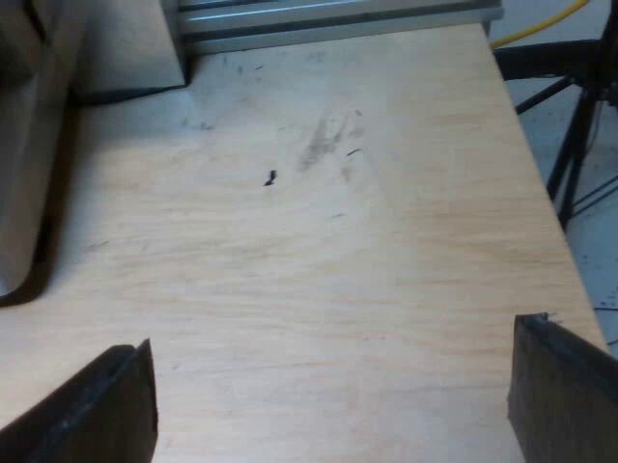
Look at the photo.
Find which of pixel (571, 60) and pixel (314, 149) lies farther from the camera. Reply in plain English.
Of the pair pixel (571, 60) and pixel (314, 149), the one farther out is pixel (571, 60).

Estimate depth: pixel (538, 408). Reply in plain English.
The camera depth at pixel (538, 408) is 9.9 centimeters.

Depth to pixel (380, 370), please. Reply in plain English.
From the look of it, pixel (380, 370) is 29.4 centimeters from the camera.

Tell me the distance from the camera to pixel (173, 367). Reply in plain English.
The picture puts pixel (173, 367) at a depth of 30.4 centimeters.

